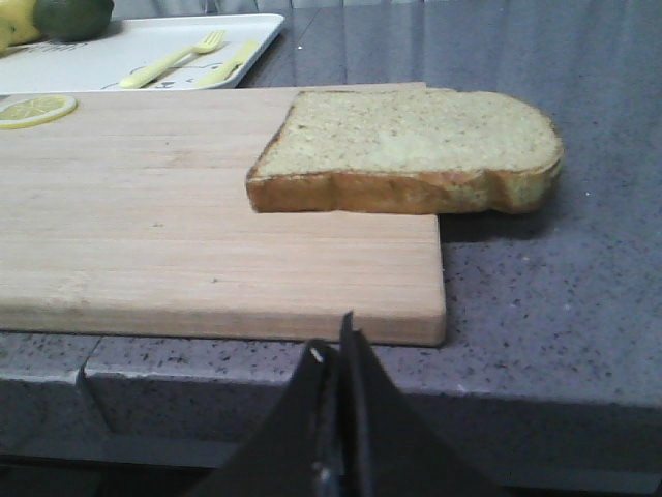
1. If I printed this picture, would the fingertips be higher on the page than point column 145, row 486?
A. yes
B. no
A. yes
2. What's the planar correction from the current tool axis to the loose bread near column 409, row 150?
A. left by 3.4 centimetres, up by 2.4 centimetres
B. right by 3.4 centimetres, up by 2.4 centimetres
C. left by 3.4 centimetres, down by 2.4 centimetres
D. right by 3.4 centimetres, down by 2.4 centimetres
B. right by 3.4 centimetres, up by 2.4 centimetres
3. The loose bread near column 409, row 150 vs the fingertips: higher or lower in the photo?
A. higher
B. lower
A. higher
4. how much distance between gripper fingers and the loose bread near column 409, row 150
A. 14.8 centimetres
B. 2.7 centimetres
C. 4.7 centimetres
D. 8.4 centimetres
A. 14.8 centimetres
